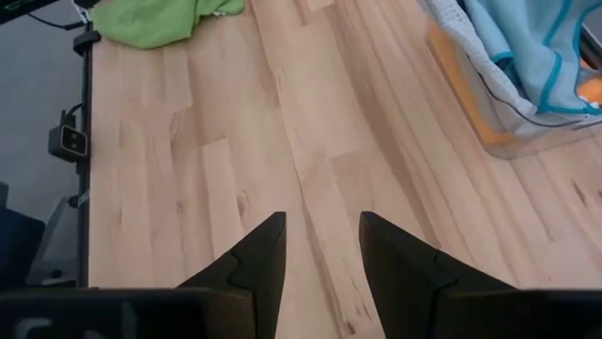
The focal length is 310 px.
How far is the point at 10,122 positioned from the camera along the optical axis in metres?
1.860

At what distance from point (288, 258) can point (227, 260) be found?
332 millimetres

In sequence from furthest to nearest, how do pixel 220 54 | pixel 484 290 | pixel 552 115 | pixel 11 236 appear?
pixel 11 236 → pixel 220 54 → pixel 552 115 → pixel 484 290

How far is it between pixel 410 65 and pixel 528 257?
288mm

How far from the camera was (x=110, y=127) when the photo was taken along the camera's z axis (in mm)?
529

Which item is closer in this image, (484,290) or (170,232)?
(484,290)

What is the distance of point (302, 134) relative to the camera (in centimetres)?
44.6

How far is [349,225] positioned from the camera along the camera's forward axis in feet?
1.271

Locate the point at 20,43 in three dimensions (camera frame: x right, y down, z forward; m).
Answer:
(-1.966, -0.884, 2.127)

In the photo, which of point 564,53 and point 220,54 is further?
point 220,54

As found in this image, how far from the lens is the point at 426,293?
0.064 metres

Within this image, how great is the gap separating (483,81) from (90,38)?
0.702 m

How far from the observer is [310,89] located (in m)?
0.471

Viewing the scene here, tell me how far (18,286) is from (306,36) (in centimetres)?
112.8

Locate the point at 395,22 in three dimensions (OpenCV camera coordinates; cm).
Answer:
(14.8, -23.1, 48.2)

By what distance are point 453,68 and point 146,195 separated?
1.569 ft

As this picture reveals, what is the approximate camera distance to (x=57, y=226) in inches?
52.71

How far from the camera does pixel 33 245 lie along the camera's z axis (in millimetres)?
995

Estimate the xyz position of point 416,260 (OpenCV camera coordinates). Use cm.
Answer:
(2.6, 2.1, 7.0)

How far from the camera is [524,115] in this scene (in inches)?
11.69

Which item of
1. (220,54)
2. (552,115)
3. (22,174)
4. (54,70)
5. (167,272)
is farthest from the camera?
(54,70)

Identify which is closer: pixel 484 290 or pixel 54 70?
pixel 484 290
